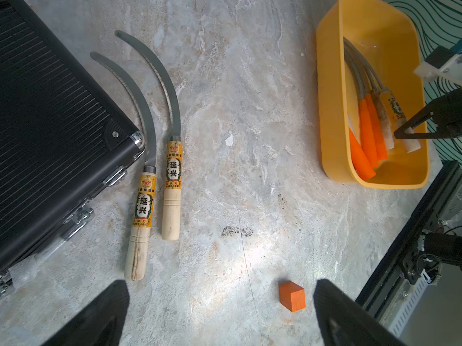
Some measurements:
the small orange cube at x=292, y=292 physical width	4.1 cm
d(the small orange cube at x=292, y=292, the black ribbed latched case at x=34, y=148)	38.0 cm
